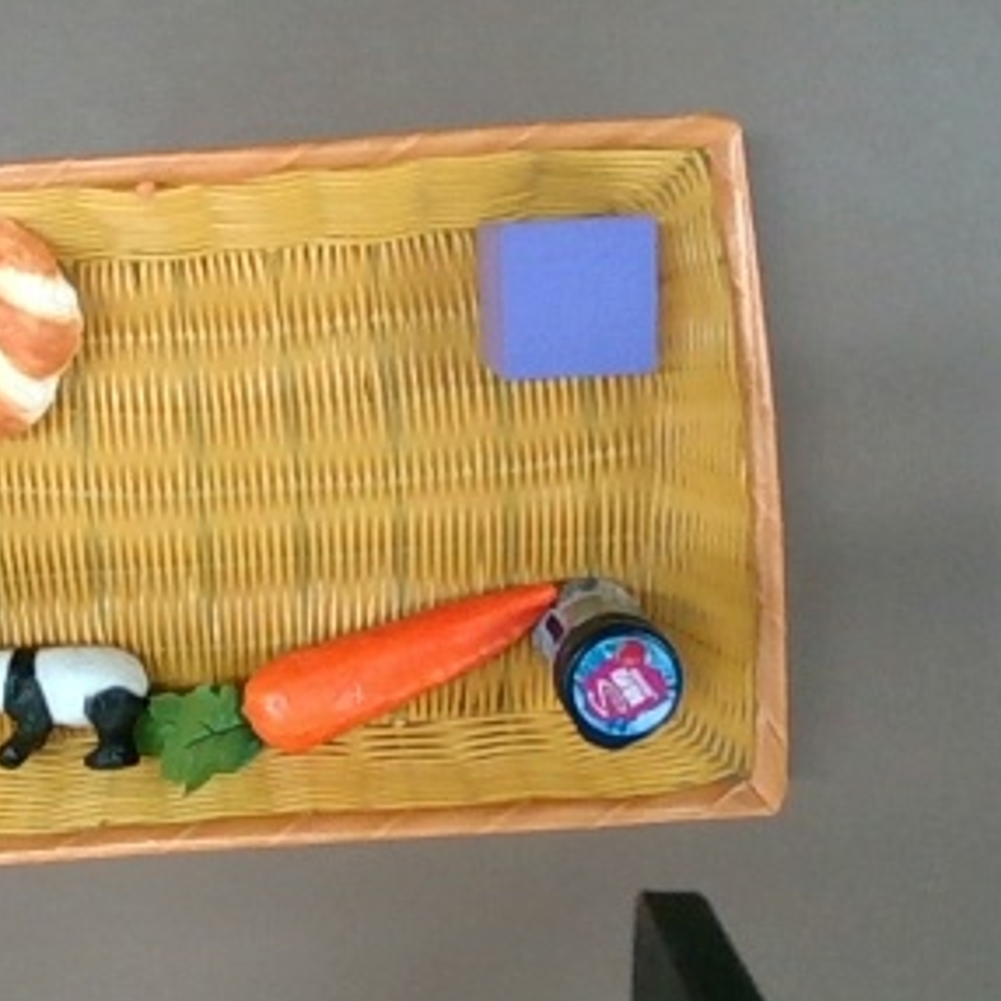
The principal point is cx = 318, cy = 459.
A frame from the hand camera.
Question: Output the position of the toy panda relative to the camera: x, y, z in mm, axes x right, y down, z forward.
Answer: (-120, 98, 583)

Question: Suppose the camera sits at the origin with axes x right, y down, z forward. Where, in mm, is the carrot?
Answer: (14, 95, 581)

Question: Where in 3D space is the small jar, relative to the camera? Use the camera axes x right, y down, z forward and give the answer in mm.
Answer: (114, 79, 523)

